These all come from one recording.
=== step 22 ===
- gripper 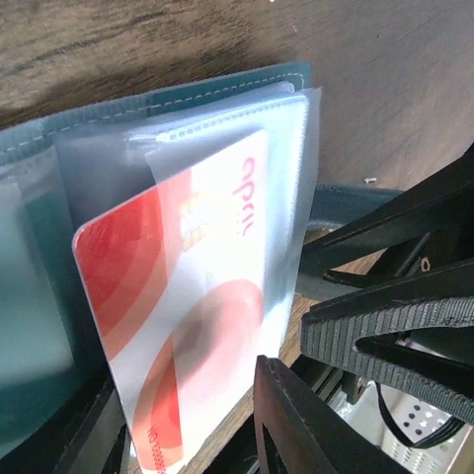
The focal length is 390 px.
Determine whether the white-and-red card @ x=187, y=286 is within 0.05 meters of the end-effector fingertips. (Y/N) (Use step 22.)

Y

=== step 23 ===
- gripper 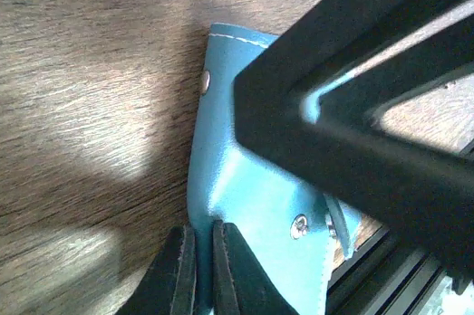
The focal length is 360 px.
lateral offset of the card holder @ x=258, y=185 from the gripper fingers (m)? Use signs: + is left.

-0.015

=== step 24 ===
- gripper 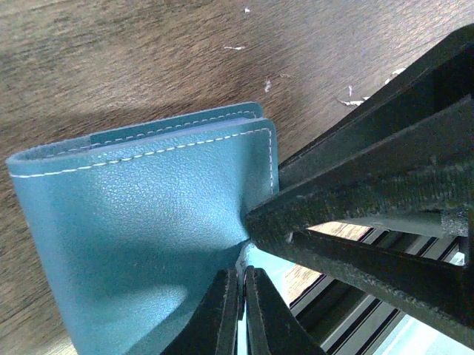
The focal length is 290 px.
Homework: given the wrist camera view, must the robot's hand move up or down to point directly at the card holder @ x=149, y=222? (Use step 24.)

up

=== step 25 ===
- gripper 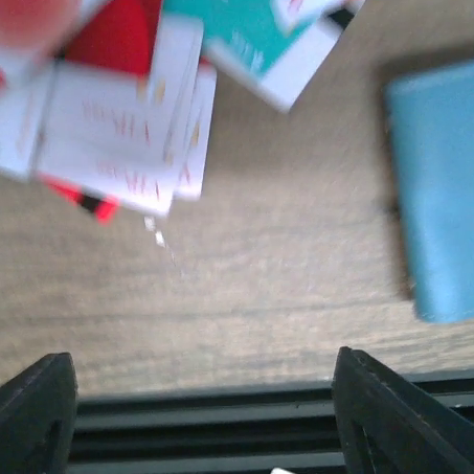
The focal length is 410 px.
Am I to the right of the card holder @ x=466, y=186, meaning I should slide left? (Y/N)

N

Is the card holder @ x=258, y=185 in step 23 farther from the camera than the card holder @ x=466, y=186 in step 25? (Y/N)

N

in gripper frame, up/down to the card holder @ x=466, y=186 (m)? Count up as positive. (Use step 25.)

0.016

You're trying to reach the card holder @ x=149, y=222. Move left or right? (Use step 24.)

left

